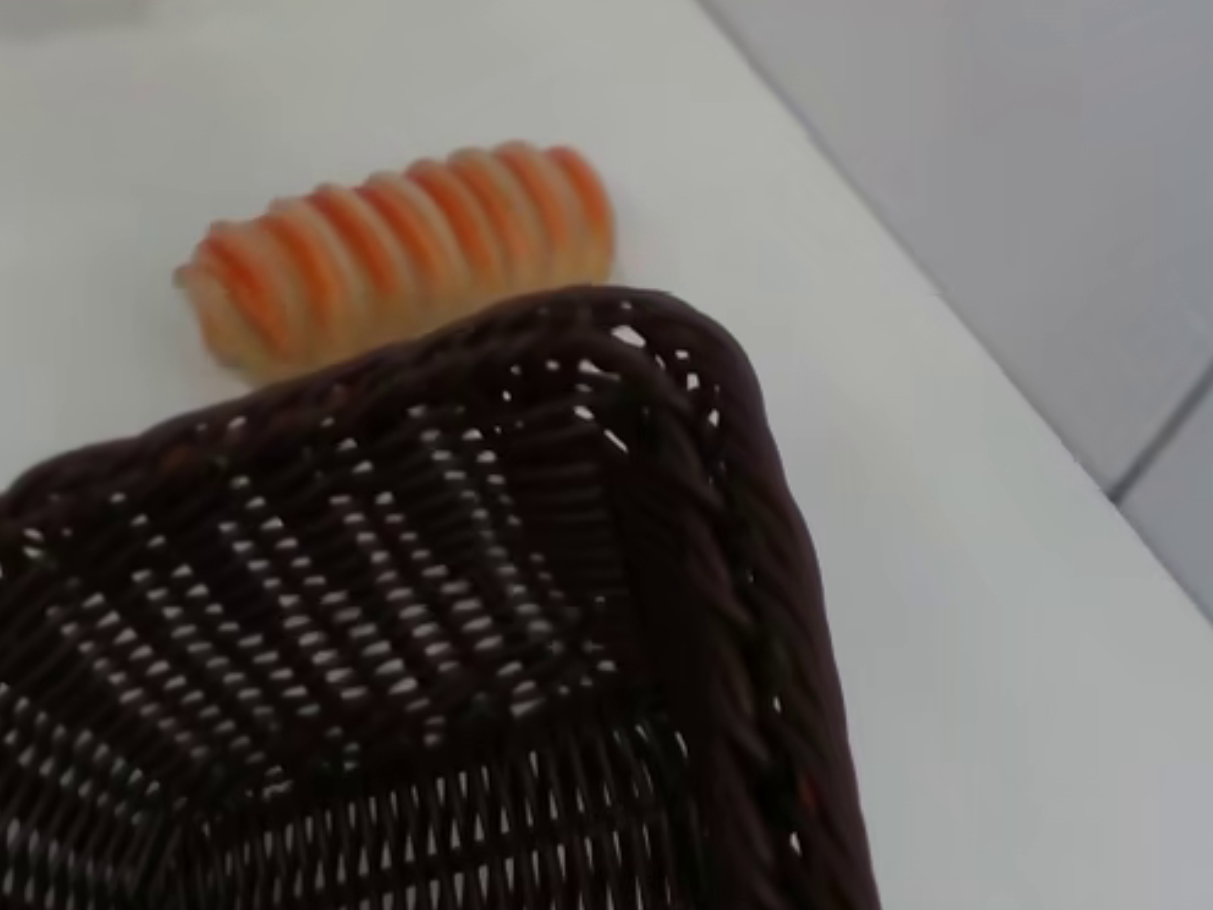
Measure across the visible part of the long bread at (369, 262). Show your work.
Real size ≈ 14.3 cm
Endpoints: (194, 315), (604, 192)
Apparent size = √((604 - 194)² + (315 - 192)²) = 428 px
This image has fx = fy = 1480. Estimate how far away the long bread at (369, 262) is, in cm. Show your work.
Distance = focal length · real size / apparent size = 1480 · 14.3 / 428 = 49.4 cm
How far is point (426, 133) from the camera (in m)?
0.570
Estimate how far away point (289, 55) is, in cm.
58.7
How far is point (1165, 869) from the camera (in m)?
0.426
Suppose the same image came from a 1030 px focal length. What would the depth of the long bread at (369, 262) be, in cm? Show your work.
Distance = focal length · real size / apparent size = 1030 · 14.3 / 428 = 34.4 cm
